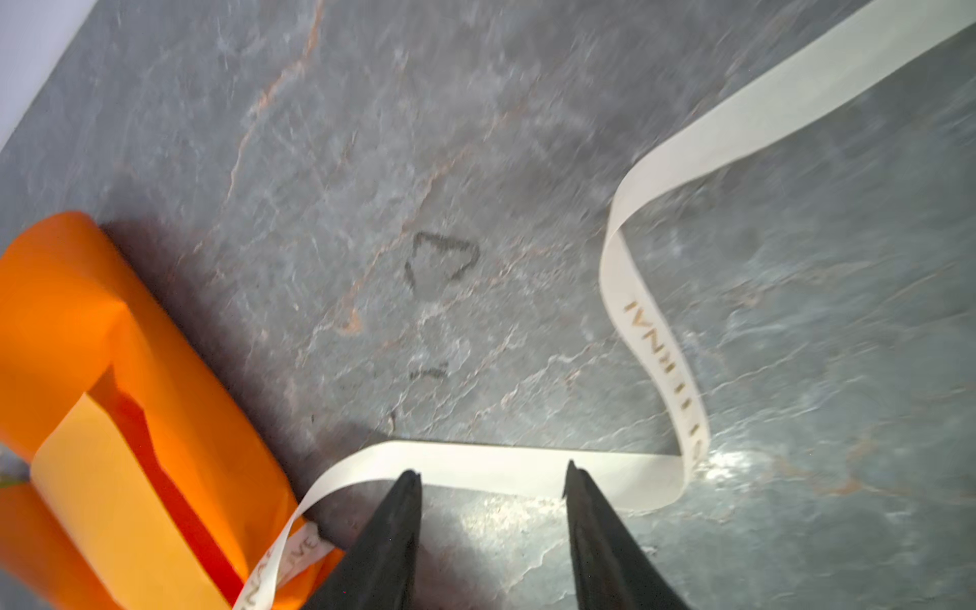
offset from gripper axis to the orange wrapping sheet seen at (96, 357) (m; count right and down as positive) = [-0.268, 0.054]
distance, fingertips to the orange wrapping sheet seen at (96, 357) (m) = 0.304
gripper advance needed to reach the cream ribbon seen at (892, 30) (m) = 0.088
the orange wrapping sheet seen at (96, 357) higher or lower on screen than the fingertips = higher
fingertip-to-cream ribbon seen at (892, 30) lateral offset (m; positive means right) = 0.147
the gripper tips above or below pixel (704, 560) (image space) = above
